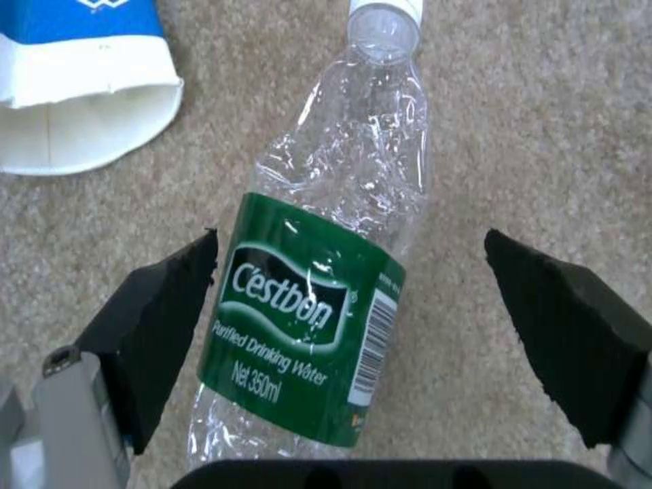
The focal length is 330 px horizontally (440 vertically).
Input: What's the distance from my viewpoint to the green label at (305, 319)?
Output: Estimated at 11.5 centimetres.
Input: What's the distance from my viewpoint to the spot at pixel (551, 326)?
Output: Estimated at 9.2 centimetres.
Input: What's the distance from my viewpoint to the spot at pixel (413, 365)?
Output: Estimated at 15.5 centimetres.
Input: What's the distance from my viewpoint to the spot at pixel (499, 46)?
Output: Estimated at 16.6 centimetres.
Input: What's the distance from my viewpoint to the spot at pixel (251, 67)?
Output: Estimated at 17.5 centimetres.
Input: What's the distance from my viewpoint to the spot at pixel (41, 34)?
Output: Estimated at 14.7 centimetres.
